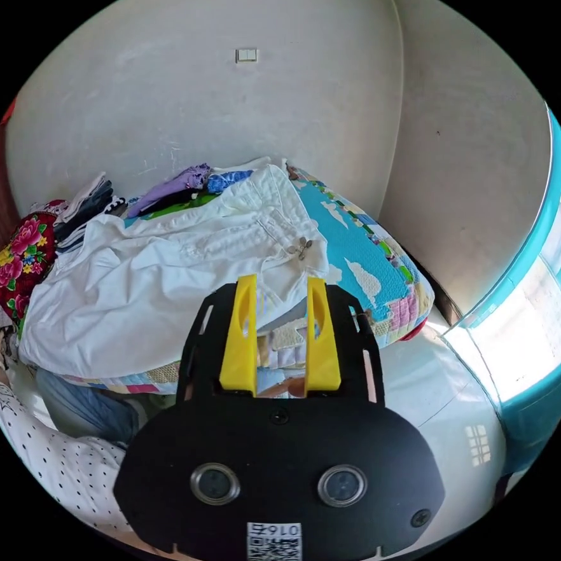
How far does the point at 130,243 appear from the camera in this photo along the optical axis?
0.407 metres

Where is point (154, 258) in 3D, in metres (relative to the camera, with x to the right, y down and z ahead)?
(-0.284, -0.049, 0.345)

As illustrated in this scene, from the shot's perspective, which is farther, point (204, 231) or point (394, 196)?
point (394, 196)

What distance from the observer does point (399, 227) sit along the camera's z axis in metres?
1.378

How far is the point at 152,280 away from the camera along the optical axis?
31.4 centimetres

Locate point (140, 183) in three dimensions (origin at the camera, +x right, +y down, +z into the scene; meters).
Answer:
(-0.848, -0.584, 0.787)

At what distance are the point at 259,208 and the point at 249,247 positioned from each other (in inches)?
7.06

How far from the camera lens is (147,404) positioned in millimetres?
593

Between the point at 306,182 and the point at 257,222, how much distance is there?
0.448m

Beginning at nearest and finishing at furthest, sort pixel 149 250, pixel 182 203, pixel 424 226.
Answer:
pixel 149 250, pixel 182 203, pixel 424 226

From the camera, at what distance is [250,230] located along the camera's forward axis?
41.4 centimetres

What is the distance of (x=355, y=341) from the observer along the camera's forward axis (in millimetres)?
73

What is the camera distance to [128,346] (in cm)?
23.6

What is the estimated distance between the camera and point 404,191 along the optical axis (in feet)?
3.948

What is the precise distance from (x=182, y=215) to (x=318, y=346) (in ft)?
1.926

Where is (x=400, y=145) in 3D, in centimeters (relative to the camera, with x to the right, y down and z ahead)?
(100.9, -112.7, 103.7)

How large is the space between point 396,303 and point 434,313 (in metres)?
1.224

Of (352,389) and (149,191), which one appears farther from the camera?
(149,191)

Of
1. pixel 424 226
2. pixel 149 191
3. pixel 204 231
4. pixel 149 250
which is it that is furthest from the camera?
pixel 424 226

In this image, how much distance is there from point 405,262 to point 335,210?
0.893ft

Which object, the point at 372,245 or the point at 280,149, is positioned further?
the point at 280,149

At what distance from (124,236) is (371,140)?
5.284 feet

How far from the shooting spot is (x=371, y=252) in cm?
39.4
